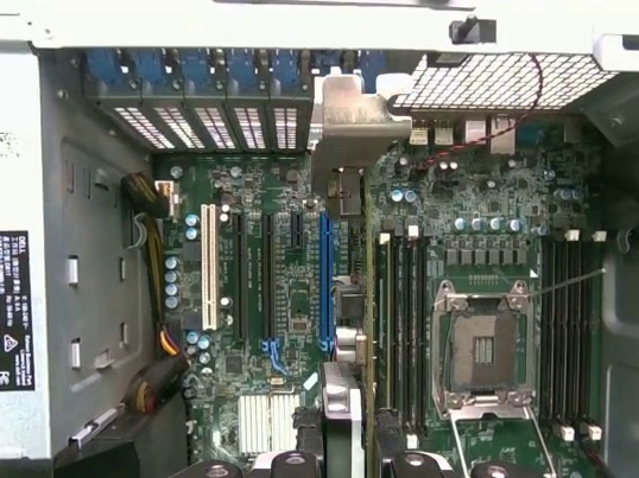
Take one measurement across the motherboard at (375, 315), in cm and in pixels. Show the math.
True size ~ 31.3 cm
Edges: (168, 324), (597, 307)
Apparent size = sqrt((597 - 168)**2 + (324 - 307)**2) = 429 px
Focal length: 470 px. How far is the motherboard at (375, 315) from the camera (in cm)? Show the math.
Depth = focal length * true size / apparent size = 470 * 31.3 / 429 = 34.3 cm
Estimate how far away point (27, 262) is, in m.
0.185
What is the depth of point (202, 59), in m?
0.207
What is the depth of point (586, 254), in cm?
34.3
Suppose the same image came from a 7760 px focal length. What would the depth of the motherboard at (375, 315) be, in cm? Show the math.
Depth = focal length * true size / apparent size = 7760 * 31.3 / 429 = 566.2 cm
